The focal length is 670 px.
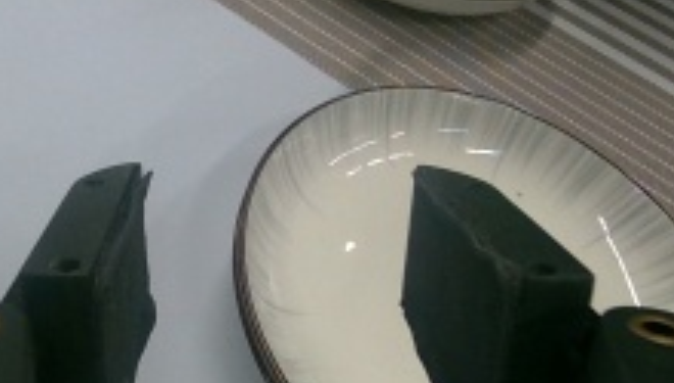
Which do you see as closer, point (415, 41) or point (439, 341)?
point (439, 341)

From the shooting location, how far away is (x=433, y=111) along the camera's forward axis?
287 millimetres

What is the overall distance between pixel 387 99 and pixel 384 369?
109 millimetres

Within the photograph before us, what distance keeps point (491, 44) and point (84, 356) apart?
13.87 inches

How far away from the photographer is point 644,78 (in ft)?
1.369

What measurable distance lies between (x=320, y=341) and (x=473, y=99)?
0.128 metres

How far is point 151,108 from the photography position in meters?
0.282

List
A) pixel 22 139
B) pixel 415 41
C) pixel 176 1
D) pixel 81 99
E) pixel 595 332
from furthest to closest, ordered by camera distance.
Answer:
1. pixel 415 41
2. pixel 176 1
3. pixel 81 99
4. pixel 22 139
5. pixel 595 332

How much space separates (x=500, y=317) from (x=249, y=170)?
206 mm

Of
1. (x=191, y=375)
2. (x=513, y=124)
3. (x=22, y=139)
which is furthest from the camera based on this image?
(x=513, y=124)

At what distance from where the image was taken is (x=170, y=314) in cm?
22.5

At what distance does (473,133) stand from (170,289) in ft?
0.473

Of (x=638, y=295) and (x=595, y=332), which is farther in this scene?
(x=638, y=295)

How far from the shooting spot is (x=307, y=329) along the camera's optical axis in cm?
22.1

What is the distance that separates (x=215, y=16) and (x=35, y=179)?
5.38 inches

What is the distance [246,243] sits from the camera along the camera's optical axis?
0.683 ft

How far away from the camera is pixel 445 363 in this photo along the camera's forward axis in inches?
3.74

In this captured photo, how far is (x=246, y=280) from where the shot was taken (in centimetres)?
19.8

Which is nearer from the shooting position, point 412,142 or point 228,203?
point 228,203

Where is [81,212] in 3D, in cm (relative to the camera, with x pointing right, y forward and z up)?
(-3.5, 8.7, -0.3)

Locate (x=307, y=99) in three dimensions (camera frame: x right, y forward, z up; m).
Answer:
(-0.015, 0.317, 0.043)

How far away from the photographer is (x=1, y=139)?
0.247 meters

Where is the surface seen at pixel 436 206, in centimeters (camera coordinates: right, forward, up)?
(1.4, 9.9, -0.2)
